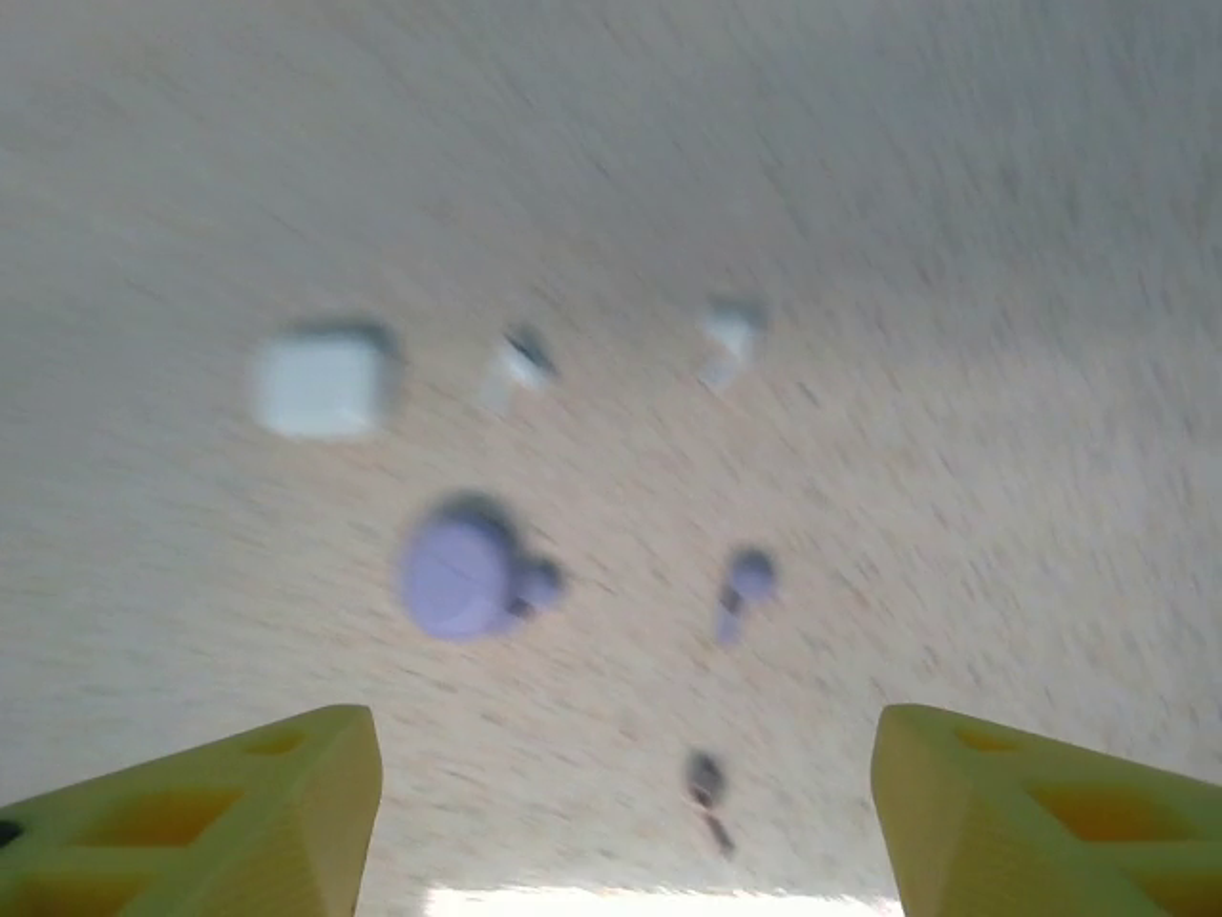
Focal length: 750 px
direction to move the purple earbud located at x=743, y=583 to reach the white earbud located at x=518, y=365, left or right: left
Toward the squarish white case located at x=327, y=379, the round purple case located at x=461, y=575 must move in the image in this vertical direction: up.
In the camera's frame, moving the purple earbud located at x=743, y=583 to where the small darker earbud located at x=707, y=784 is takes 1.4 centimetres to the left, 7.1 centimetres down and 0.5 centimetres back.
